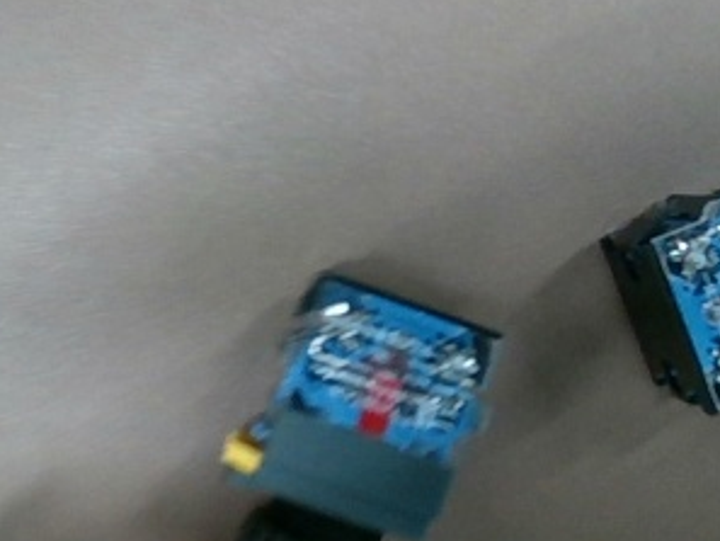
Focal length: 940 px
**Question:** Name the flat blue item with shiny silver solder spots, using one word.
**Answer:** Circuitboard

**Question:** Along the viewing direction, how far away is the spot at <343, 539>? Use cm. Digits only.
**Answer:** 16.4

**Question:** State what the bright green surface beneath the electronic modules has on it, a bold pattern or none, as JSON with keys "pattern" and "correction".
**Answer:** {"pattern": "none", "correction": "The surface is greyish-brown, not bright green."}

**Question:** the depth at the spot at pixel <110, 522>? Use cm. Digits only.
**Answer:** 18.6

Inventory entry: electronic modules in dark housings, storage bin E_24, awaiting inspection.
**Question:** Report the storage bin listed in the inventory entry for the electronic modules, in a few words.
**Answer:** Storage bin E_24

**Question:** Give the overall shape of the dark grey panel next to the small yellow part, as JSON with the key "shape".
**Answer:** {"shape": "rectangular"}

